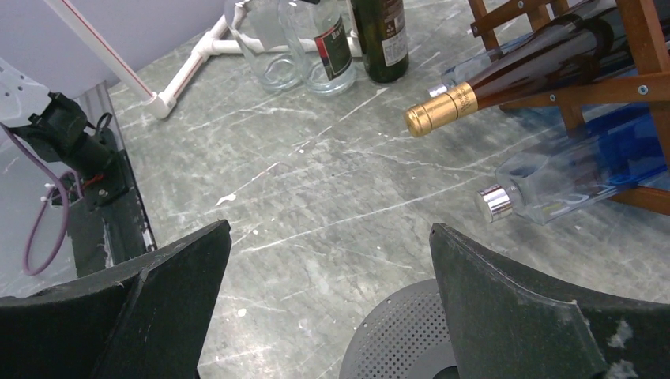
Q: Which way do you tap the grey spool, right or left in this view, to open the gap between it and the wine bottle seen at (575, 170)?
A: left
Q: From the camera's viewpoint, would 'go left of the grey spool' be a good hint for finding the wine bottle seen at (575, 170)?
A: no
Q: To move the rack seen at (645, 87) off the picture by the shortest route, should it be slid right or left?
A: right
